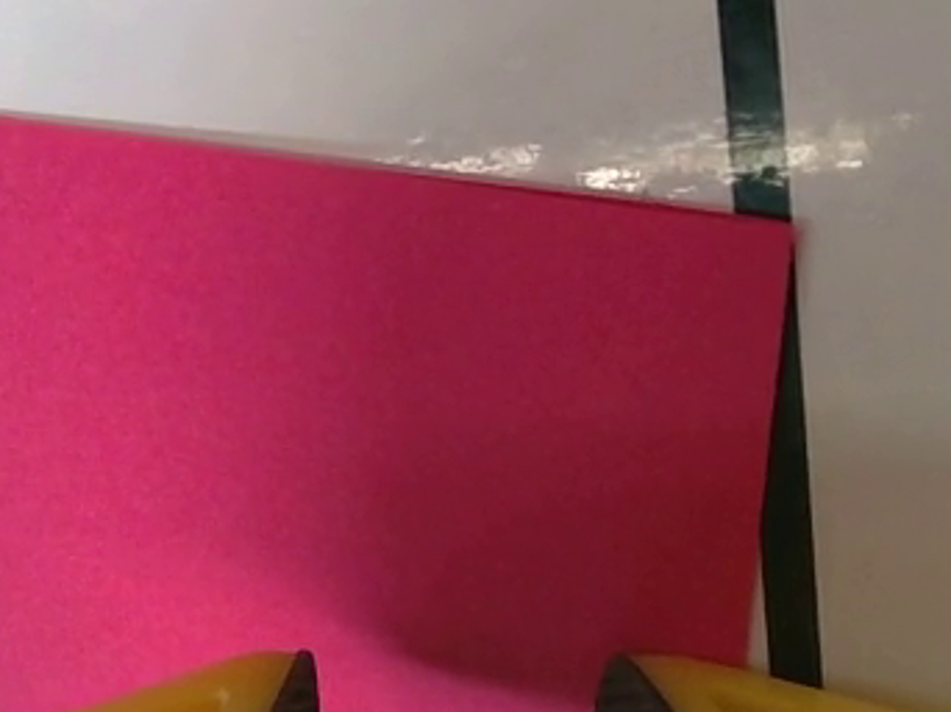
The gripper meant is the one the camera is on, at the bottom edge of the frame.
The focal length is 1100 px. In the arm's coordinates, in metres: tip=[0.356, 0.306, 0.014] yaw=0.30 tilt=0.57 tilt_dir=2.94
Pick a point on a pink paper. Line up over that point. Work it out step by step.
Pink paper: at (399, 424)
Going straight down, the gripper lands at: (494, 682)
Error right in the picture ≈ -0.009 m
Error up in the picture ≈ 0.023 m
Picture right, in the arm's axes = (cos(yaw), sin(yaw)) = (cos(0.30), sin(0.30)) = (0.955, 0.296)
Picture up, in the arm's axes = (-sin(yaw), cos(yaw)) = (-0.296, 0.955)
Move = error right · picture right + error up · picture up = -0.009 · (0.955, 0.296) + 0.023 · (-0.296, 0.955) = (-0.015, 0.019) m
Goal = tip + move = (0.356, 0.306) + (-0.015, 0.019) = (0.341, 0.325) m
Distance to move = √((-0.015)² + 0.019²) = 0.024 m
Already lined up (within 0.02 m)? 0.024 ≥ 0.02, so no
